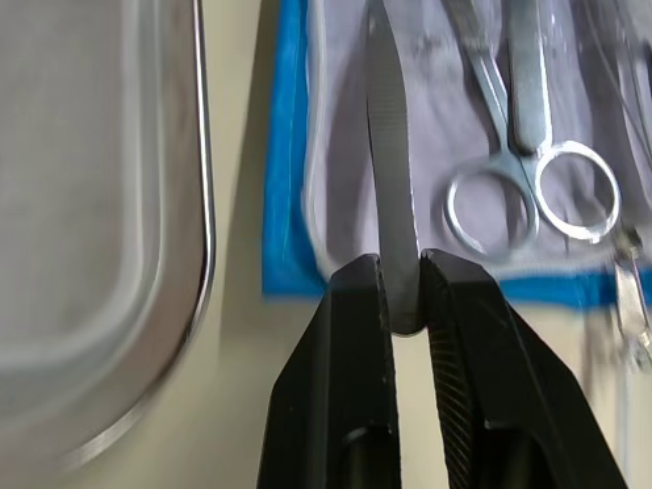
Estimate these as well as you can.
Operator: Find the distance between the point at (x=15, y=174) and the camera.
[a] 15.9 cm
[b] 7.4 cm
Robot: a
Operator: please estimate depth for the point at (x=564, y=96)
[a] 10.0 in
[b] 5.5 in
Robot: b
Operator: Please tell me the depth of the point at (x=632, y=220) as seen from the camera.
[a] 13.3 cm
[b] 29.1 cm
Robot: a
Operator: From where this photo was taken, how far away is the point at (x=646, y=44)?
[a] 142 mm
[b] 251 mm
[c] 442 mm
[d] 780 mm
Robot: a
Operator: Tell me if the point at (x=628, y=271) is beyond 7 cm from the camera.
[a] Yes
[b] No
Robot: a
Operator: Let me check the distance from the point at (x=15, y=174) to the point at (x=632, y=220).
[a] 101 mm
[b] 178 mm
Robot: b
